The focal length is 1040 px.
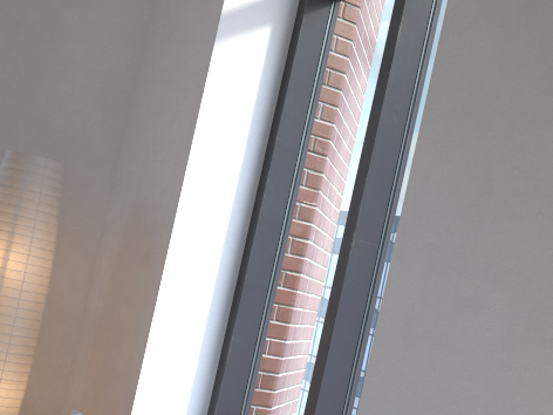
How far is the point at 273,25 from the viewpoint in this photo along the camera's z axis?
425 cm

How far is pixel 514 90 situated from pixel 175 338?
1854 millimetres

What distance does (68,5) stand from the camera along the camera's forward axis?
4.73 metres

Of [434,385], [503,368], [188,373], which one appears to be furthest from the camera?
[188,373]

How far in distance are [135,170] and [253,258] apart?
2.20ft

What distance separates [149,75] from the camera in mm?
4521

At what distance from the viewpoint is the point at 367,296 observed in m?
3.71

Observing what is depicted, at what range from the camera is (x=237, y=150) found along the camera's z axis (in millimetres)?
4179

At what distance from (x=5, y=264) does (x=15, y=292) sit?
0.12 m

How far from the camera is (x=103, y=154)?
461 cm

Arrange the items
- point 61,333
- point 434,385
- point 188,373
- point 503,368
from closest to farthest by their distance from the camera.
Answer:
point 503,368, point 434,385, point 188,373, point 61,333

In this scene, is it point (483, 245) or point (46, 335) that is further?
point (46, 335)

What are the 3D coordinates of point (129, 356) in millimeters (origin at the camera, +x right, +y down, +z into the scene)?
(-585, 594, 4080)

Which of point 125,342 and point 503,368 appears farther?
point 125,342

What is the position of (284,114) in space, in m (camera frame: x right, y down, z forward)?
(0.03, -0.37, 4.23)

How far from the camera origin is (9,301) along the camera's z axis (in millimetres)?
4062

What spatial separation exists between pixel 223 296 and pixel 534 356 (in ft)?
6.22

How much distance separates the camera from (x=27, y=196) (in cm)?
412

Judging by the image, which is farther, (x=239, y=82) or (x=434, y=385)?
(x=239, y=82)

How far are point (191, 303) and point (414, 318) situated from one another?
1458 millimetres

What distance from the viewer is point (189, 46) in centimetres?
428

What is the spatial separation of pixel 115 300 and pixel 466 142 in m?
1.97

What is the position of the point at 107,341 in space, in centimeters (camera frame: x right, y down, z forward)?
(-70, 56, 427)
